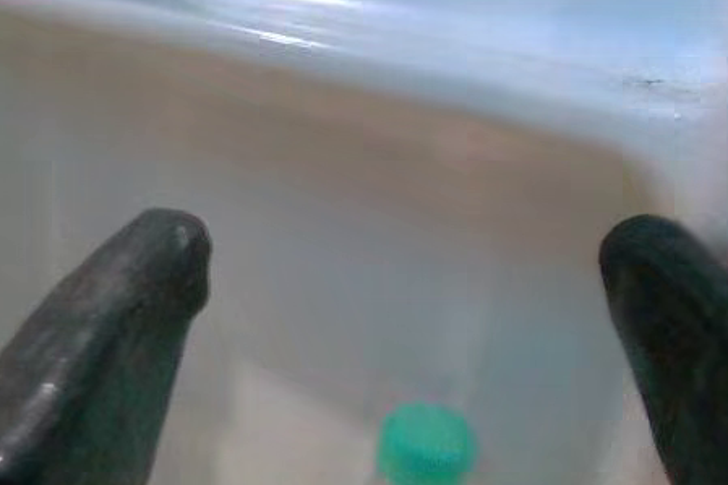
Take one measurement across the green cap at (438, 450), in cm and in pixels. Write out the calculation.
True size ≈ 3.2 cm
Endpoints: (378, 450), (475, 450)
Size in pixels = 475 - 378 = 97 px
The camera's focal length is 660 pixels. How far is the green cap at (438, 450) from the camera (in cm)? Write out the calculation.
Depth = focal length * true size / size in pixels = 660 * 3.2 / 97 = 21.8 cm
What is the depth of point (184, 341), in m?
0.09
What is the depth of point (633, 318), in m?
0.09
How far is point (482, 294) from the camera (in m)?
0.20
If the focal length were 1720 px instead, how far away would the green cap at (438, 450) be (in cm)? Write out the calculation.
Depth = focal length * true size / size in pixels = 1720 * 3.2 / 97 = 56.7 cm
